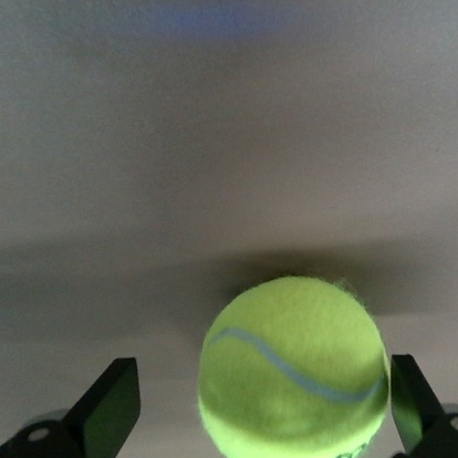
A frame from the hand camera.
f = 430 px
1. How far does the fuzzy yellow-green tennis ball sit from the gripper fingertips?
1) 2.1 cm
2) 15.2 cm
3) 4.1 cm
4) 7.9 cm
3) 4.1 cm
